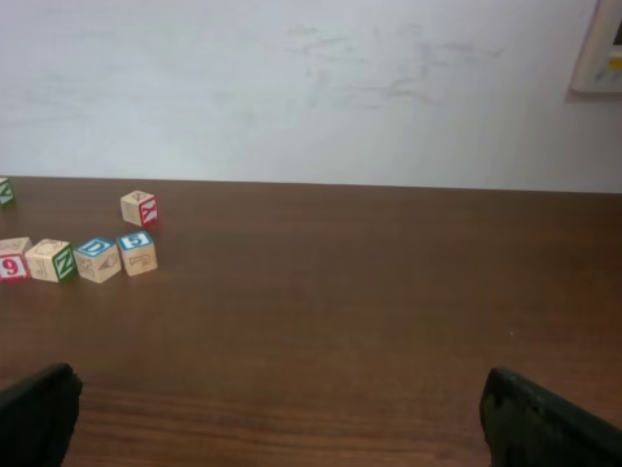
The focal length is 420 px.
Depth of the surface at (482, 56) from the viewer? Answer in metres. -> Estimated at 0.545 metres.
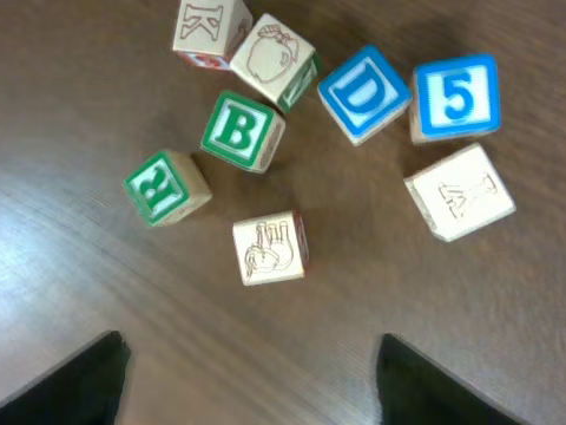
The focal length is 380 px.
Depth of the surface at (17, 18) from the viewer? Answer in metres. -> Estimated at 0.241 metres.
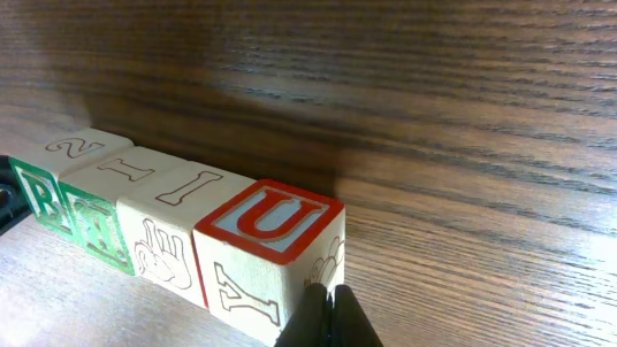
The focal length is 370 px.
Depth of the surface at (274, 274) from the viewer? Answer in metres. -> Estimated at 0.088 metres.
